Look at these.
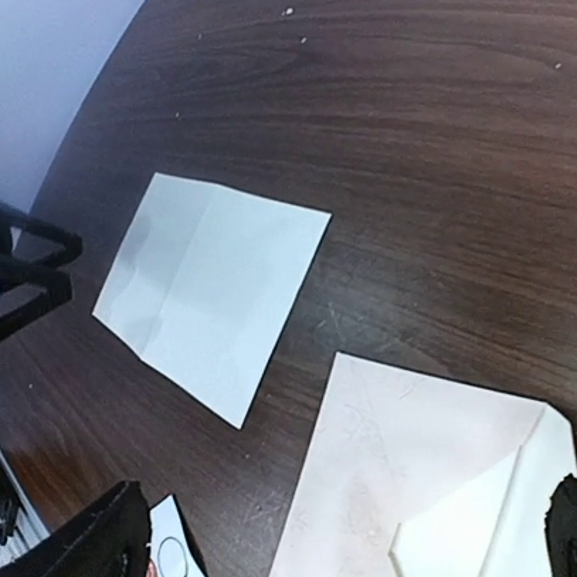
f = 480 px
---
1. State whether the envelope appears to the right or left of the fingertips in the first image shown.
Right.
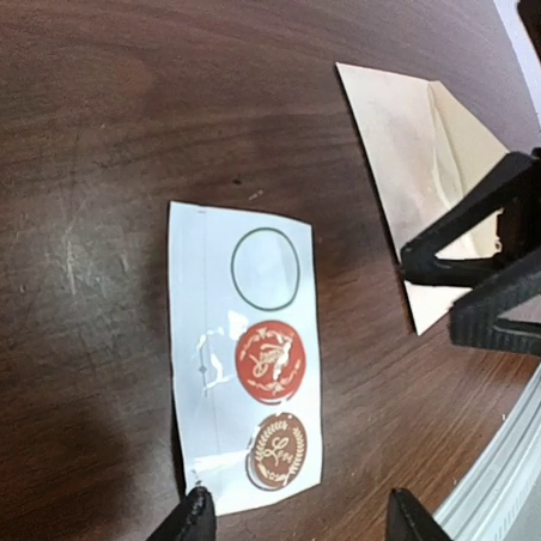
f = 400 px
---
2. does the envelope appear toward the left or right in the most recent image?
Right.
